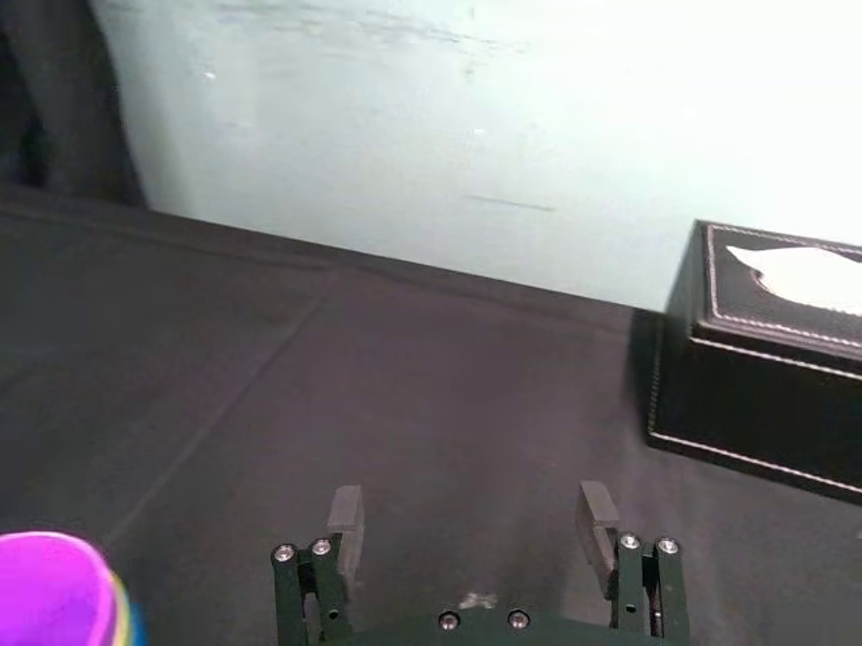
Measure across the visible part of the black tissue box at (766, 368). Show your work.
Physical span ≈ 14.4 cm
Endpoints: (750, 471), (788, 236)
Span in pixels = √((788 - 750)² + (471 - 236)²) = 238 px
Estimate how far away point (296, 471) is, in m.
0.304
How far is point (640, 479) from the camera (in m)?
0.305
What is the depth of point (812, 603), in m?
0.251
